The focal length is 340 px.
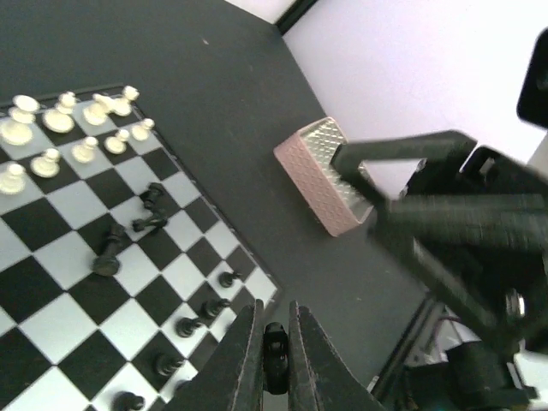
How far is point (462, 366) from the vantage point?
1.326 feet

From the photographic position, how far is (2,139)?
233 mm

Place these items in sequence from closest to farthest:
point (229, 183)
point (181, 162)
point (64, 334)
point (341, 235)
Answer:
1. point (64, 334)
2. point (181, 162)
3. point (229, 183)
4. point (341, 235)

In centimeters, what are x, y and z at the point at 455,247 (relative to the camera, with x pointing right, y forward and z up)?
(9.2, 17.0, -2.0)

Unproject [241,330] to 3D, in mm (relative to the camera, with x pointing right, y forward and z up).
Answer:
(-8, 75, -27)

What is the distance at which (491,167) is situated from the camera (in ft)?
0.55

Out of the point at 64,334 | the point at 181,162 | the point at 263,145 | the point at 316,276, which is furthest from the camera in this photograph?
the point at 263,145

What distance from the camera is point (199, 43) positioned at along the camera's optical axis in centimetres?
51.5

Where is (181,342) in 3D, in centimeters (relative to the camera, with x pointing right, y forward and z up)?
(-7.3, 26.0, -10.5)

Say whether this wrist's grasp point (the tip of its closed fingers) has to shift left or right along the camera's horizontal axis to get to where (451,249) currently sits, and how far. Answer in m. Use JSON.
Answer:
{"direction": "right", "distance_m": 0.090}

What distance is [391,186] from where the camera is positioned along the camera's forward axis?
0.75 meters

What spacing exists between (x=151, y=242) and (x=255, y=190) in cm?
18.8

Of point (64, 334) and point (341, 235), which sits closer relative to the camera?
point (64, 334)

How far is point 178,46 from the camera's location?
18.55 inches

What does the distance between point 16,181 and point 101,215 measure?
0.06 metres

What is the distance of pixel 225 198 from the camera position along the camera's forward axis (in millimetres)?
396

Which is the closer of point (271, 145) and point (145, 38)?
point (145, 38)

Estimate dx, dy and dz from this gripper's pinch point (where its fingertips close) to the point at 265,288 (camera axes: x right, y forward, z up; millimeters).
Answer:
(-11, 256, -52)

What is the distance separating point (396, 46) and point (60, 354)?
0.77 meters

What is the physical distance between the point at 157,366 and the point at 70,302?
73mm

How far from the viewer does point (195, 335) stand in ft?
0.89

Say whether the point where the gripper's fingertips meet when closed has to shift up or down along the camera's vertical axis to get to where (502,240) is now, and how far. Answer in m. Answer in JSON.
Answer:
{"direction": "up", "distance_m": 0.021}

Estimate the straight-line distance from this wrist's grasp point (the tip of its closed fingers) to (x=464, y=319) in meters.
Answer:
0.09

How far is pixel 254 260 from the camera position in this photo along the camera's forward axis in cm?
36.0

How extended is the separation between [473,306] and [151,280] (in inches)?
8.78

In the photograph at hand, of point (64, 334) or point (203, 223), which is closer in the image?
point (64, 334)

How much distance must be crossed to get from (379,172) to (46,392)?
0.70m
